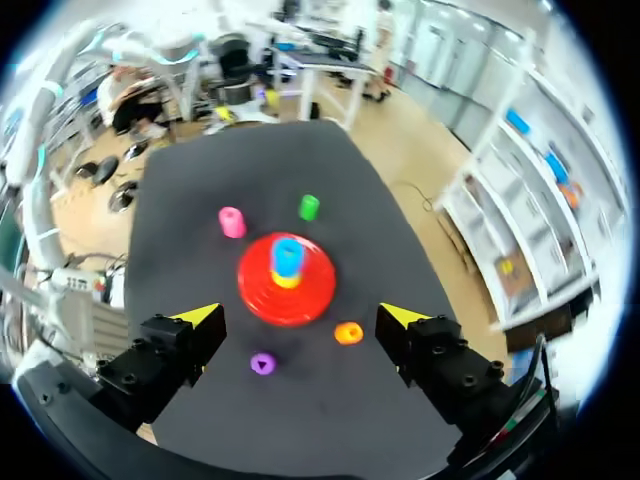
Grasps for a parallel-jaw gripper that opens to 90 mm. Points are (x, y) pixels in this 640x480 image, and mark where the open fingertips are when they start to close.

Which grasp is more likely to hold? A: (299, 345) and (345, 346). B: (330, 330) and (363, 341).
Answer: B

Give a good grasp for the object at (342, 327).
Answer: [[343, 318], [350, 348]]

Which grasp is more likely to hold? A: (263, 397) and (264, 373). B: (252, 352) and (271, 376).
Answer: B

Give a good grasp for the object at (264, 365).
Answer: [[253, 350], [275, 374]]

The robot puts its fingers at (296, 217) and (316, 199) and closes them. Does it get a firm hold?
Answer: Yes

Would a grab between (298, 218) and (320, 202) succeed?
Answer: Yes

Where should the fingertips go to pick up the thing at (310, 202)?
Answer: [[296, 215], [321, 203]]

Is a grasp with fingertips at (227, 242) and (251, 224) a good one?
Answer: No

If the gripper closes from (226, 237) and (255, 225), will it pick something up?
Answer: No

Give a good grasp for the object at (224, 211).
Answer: [[219, 230], [247, 219]]

